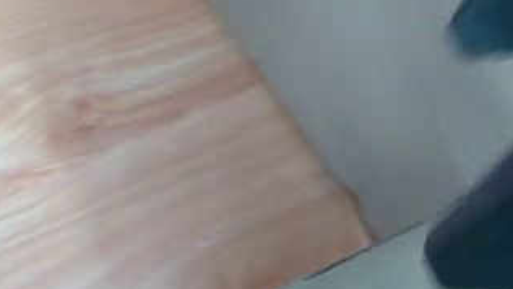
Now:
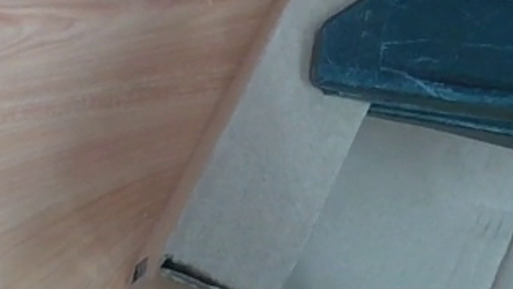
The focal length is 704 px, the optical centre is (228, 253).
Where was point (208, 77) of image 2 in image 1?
[175, 174]
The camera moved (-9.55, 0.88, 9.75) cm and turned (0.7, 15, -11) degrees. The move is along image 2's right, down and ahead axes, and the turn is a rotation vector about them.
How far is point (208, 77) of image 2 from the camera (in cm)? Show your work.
Match in image 1: (175, 174)
Lens distortion: small
Corrected for the turn = (175, 174) rotated by (-0.7, -15, 11) degrees = (-1, 151)
Shift in x = -1 - 208 = -209 px
Pixels from centre = -1 - 228 = -229 px
Depth = (focal length * move right - pixels from centre * move ahead) / shift = (704 * (-9.55) - (-229) * 9.75) / (-209) = (-6723.2 - (-2232.75)) / (-209) = -4490.45 / (-209) = 21.5 cm
